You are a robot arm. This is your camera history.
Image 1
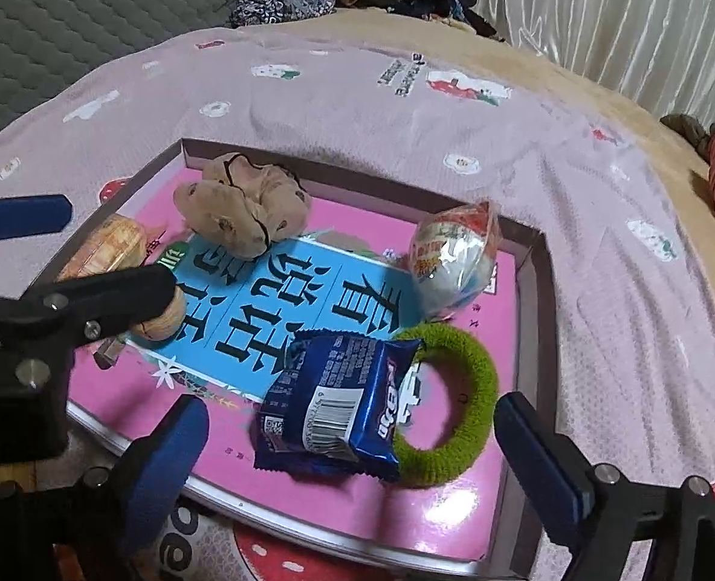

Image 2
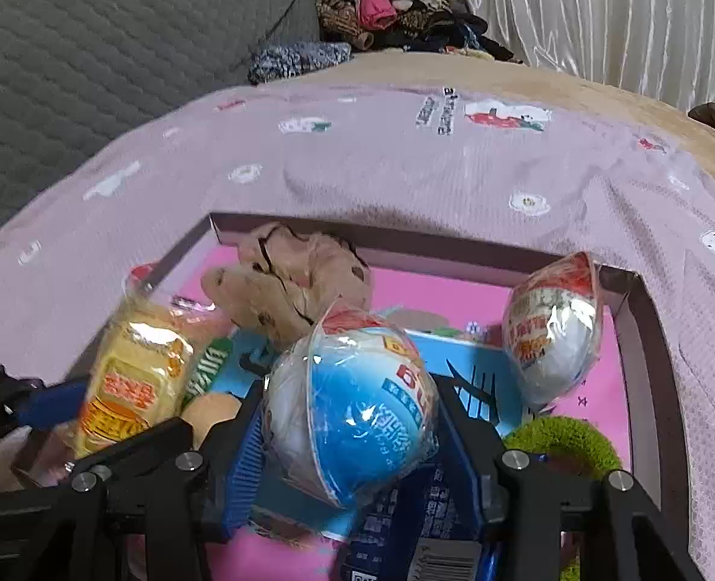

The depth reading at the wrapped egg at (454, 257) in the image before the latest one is 0.192 metres.
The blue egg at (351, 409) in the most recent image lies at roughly 0.083 metres from the camera.
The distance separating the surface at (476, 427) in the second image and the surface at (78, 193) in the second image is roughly 0.532 metres.
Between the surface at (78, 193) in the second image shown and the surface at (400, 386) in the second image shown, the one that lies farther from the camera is the surface at (78, 193) in the second image shown.
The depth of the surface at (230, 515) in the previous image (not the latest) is 0.120 metres.
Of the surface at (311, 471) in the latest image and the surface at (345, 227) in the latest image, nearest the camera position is the surface at (311, 471) in the latest image.
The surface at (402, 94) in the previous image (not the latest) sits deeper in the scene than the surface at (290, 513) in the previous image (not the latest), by 0.301 metres.
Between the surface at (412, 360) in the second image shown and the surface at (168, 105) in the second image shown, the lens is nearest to the surface at (412, 360) in the second image shown.
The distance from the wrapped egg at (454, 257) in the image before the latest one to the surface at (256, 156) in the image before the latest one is 0.177 metres.
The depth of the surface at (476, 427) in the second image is 0.085 metres.
